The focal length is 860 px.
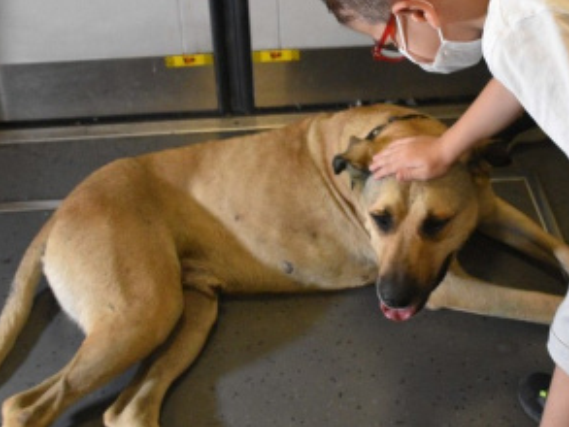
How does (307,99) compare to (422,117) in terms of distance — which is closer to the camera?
(422,117)

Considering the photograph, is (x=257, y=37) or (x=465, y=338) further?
(x=257, y=37)

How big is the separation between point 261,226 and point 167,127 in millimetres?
1201

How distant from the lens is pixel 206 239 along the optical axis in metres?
2.70

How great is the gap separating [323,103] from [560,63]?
8.17 ft

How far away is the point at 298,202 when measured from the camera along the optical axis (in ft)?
8.69

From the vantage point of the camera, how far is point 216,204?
269cm

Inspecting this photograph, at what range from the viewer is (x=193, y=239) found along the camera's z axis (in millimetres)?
2702

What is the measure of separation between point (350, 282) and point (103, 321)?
79 cm

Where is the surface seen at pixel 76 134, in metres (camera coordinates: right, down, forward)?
(-0.86, -0.33, 3.70)

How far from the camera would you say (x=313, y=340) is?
266 centimetres

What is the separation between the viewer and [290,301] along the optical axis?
2805 millimetres

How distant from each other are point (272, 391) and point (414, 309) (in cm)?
49

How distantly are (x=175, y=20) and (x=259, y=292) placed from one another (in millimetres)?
1286

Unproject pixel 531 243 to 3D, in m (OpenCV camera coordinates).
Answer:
(0.82, 0.10, 2.80)

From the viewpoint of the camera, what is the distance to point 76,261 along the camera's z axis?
2476mm

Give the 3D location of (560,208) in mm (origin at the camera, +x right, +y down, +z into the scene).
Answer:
(1022, -18, 3100)

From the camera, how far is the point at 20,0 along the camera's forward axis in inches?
135

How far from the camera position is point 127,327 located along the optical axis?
7.85 feet

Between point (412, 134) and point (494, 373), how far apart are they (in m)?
0.75

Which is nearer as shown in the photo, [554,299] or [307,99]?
[554,299]
